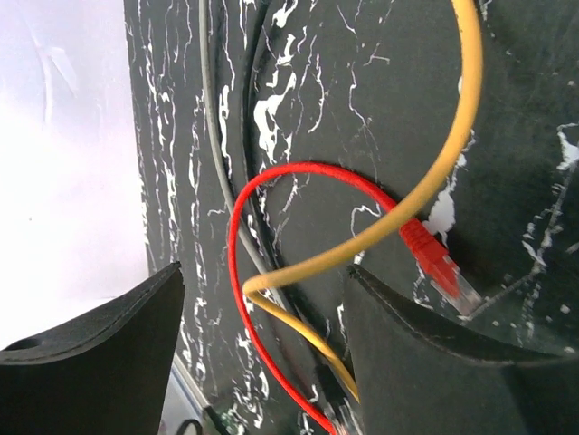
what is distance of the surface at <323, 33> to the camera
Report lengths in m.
0.195 meters

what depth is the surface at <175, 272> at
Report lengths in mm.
128 millimeters

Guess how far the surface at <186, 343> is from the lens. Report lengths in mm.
483 millimeters

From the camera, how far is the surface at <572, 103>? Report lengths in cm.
12.4 centimeters

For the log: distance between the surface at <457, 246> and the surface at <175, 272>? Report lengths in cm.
11.3 centimeters

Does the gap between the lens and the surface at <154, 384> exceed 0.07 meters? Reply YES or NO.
YES

